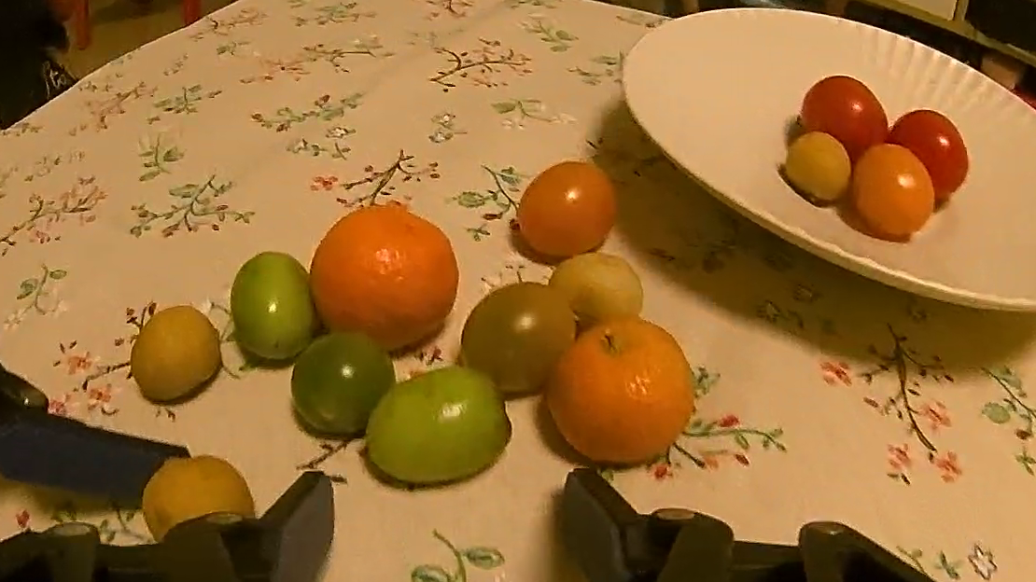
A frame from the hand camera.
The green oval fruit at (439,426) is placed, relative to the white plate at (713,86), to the left in this shot.
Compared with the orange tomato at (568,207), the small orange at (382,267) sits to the left in the photo.
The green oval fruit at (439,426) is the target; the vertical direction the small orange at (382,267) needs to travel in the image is down.
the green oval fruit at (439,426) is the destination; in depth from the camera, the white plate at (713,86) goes closer
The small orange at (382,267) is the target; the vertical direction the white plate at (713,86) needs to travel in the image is down.
